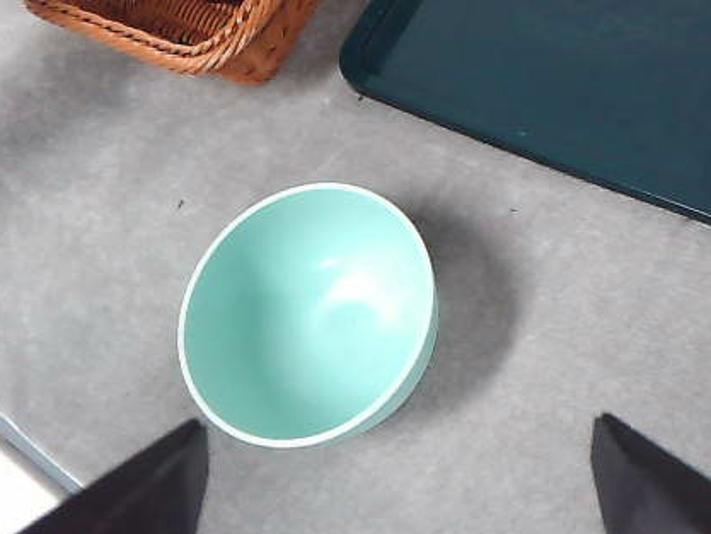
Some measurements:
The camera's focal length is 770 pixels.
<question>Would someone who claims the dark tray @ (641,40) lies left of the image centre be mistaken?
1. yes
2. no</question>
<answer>1</answer>
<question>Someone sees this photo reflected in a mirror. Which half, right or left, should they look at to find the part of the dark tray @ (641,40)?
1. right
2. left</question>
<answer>2</answer>
